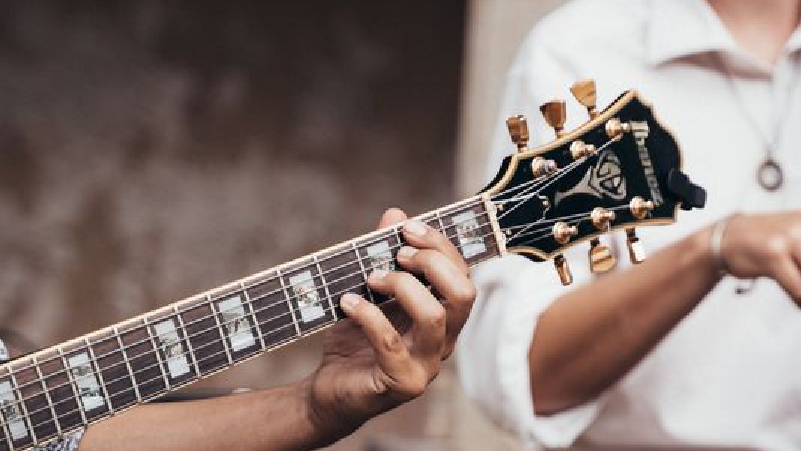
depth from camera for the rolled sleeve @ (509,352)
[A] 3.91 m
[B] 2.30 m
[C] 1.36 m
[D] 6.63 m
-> B
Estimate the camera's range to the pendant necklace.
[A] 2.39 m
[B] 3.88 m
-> A
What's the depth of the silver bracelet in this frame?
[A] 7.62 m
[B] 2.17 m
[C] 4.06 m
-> B
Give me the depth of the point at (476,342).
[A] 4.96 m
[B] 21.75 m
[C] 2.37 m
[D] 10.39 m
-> C
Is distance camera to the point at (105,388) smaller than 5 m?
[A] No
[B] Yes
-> B
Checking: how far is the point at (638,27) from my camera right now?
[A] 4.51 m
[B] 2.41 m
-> B
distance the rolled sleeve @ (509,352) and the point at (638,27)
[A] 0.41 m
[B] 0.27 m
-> A
